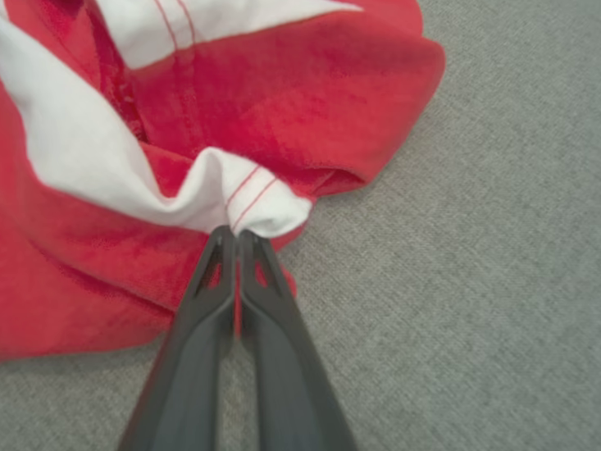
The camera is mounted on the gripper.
For this image, is the surface at 468,427 less than 7 cm away from the camera? (Y/N)
Answer:
N
For this image, is the surface at 370,198 less than 27 cm away from the camera? (Y/N)
Answer:
Y
For this image, is the surface at 501,232 less than 20 cm away from the camera? (Y/N)
Answer:
Y
For this image, is the surface at 59,380 less than 30 cm away from the camera? (Y/N)
Answer:
Y
For this image, is the surface at 144,239 less than 4 cm away from the camera? (Y/N)
Answer:
N
